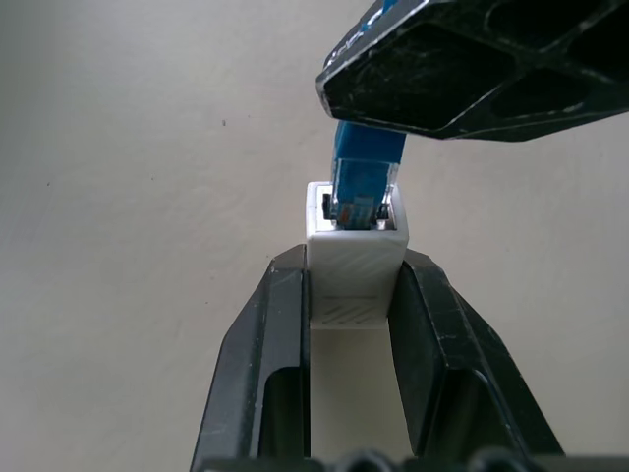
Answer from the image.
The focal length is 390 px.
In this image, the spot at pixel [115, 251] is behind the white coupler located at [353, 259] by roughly 2.8 cm.
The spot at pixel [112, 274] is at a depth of 10.7 cm.
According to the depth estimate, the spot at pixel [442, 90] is 6.0 cm from the camera.
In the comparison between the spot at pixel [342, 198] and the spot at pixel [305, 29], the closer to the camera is the spot at pixel [342, 198].
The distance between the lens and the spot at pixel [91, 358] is 10.1 cm.
